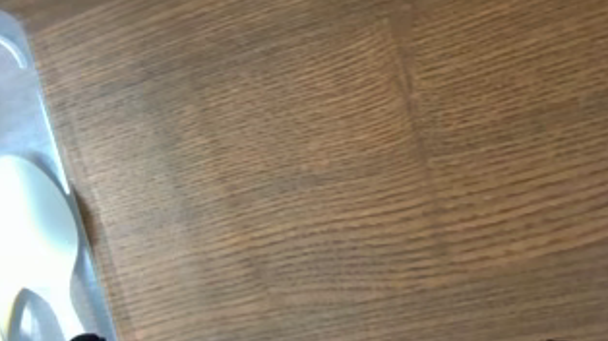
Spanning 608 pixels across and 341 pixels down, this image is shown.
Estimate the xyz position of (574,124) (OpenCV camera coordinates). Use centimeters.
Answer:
(9.6, -1.6, 21.9)

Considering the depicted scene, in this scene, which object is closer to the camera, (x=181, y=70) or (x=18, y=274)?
(x=181, y=70)

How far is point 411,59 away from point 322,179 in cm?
5.8

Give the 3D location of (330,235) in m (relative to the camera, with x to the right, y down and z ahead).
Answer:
(0.011, 0.025, 0.251)

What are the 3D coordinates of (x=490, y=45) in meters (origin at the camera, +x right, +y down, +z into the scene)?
(0.068, -0.046, 0.225)

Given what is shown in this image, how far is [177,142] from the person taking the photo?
0.877 ft

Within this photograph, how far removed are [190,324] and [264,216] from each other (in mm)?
59

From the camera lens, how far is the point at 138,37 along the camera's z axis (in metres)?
0.268

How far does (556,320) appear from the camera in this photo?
0.748 ft

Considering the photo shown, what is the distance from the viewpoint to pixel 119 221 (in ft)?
0.918

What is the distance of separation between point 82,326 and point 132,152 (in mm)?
84

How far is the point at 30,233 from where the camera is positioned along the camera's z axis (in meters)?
0.281

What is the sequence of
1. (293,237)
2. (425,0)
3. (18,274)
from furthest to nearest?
1. (18,274)
2. (293,237)
3. (425,0)

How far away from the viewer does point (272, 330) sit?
0.862 ft

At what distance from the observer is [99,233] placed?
0.283 meters

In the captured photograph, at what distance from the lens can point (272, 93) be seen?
0.828 ft

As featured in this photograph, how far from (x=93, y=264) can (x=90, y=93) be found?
7.6 centimetres

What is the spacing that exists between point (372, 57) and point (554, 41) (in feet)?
0.216

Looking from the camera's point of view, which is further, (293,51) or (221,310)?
(221,310)

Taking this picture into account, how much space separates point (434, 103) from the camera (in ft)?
0.765

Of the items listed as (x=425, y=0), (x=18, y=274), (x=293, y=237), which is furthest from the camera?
(x=18, y=274)

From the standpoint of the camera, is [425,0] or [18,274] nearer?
[425,0]
